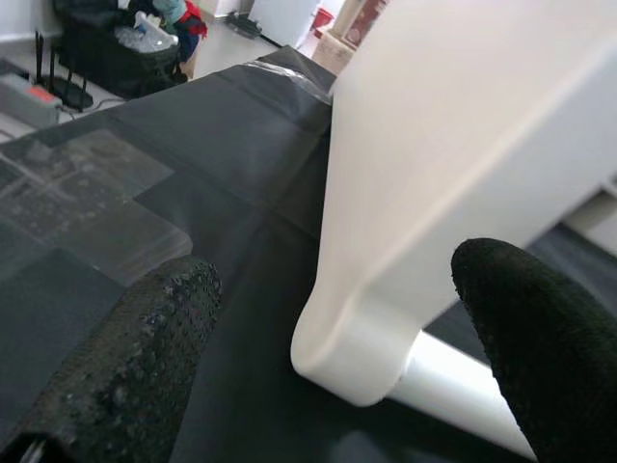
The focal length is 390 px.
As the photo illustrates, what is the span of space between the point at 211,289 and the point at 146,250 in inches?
5.28

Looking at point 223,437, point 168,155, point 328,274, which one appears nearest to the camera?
point 223,437

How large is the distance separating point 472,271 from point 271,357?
0.426 feet

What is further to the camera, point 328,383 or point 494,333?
point 328,383

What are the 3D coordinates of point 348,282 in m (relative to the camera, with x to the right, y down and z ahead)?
(0.017, 0.024, 0.185)

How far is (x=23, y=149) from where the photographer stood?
0.22 meters

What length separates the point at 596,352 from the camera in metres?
0.06

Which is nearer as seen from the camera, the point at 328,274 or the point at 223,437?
the point at 223,437

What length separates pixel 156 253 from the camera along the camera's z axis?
8.43 inches

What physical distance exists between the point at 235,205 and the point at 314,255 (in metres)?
0.07

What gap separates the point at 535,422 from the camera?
0.07 metres

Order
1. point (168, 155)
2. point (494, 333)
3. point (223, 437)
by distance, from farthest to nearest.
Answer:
point (168, 155)
point (223, 437)
point (494, 333)

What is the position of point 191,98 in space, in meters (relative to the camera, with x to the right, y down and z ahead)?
(-0.116, -0.127, 0.377)

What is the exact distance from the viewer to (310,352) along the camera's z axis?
18.4 cm

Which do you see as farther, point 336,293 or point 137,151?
point 137,151

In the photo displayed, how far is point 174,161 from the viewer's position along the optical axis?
0.29 metres

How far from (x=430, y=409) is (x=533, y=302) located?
0.491 ft

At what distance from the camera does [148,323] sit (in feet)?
0.22

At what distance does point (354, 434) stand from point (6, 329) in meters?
0.15

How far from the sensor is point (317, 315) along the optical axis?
0.20 metres

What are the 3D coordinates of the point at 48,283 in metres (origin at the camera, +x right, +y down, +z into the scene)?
(-0.113, 0.022, 0.168)

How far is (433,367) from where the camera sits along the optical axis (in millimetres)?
195

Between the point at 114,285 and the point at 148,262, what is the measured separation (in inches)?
0.96
